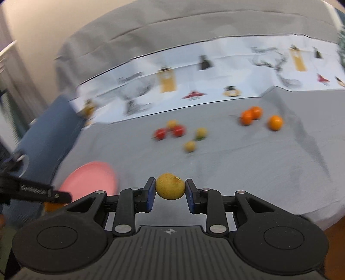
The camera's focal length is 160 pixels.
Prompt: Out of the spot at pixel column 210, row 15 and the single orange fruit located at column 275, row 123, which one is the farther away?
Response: the spot at pixel column 210, row 15

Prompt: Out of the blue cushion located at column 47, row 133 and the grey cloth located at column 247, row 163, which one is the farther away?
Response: the blue cushion

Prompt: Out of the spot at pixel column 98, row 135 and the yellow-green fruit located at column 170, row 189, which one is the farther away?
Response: the spot at pixel column 98, row 135

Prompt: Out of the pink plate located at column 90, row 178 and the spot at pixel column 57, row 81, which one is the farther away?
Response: the spot at pixel column 57, row 81

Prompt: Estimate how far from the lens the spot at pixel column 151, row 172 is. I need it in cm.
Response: 37.0 cm

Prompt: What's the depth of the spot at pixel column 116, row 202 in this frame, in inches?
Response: 3.4 in

